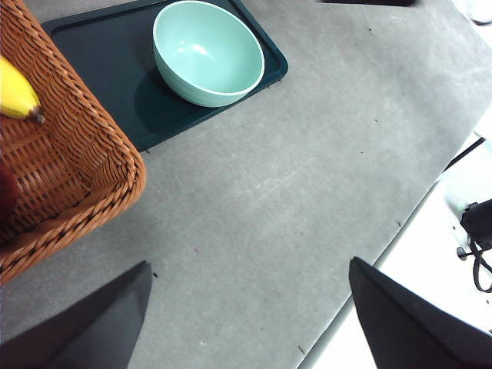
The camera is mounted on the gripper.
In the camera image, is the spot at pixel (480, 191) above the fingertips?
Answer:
yes
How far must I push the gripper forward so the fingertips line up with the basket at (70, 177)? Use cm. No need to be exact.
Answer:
about 18 cm
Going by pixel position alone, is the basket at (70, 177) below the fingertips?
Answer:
no
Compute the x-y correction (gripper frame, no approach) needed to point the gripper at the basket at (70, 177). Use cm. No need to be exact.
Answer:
left by 16 cm; down by 3 cm
